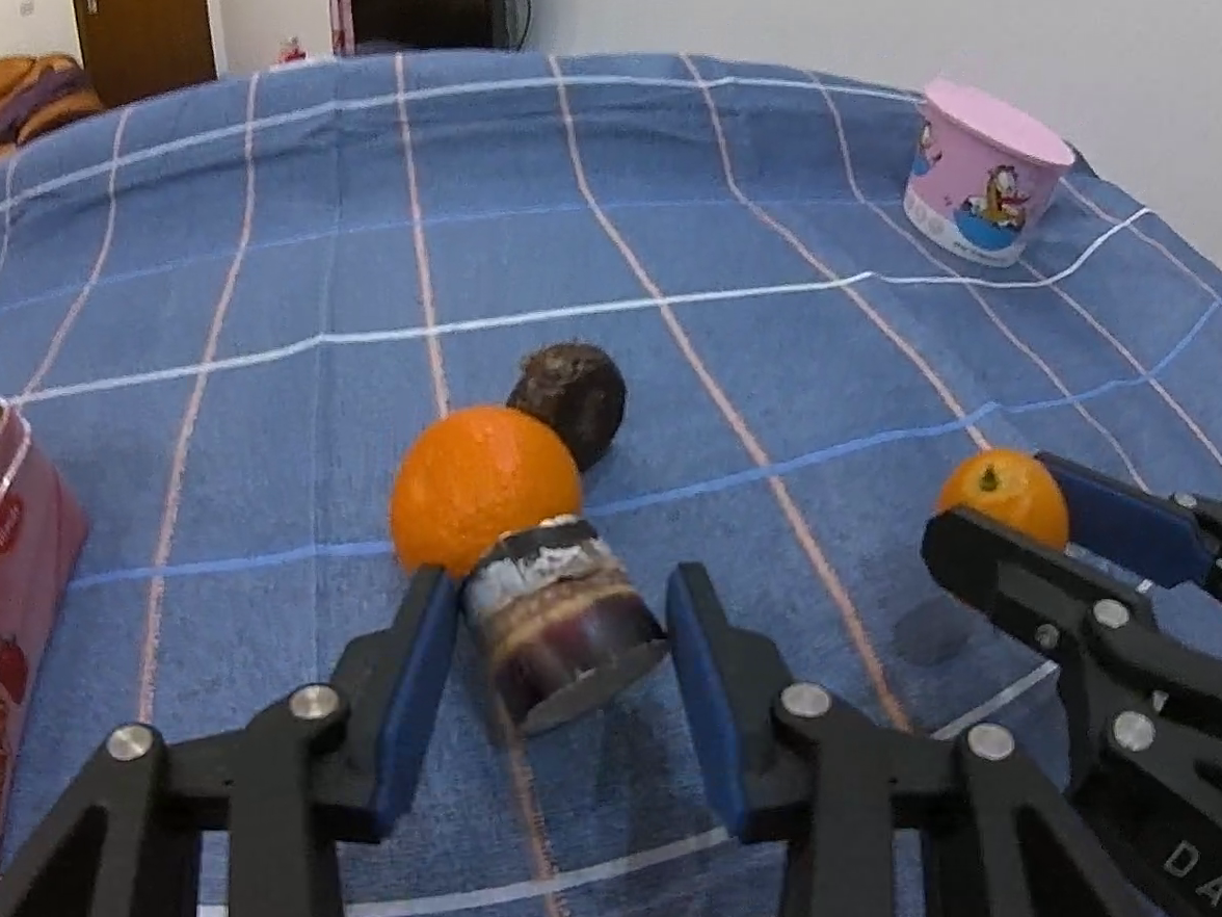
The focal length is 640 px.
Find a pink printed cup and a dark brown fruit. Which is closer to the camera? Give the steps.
Pink printed cup: at (990, 166), depth ≈ 26.7 cm
Dark brown fruit: at (568, 387), depth ≈ 16.4 cm
Compare the depths: 16.4 < 26.7
Closer to the camera: dark brown fruit
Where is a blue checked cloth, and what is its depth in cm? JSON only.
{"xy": [228, 292], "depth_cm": 24.9}
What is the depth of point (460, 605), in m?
0.120
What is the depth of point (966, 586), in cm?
10.7
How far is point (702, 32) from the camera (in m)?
1.096
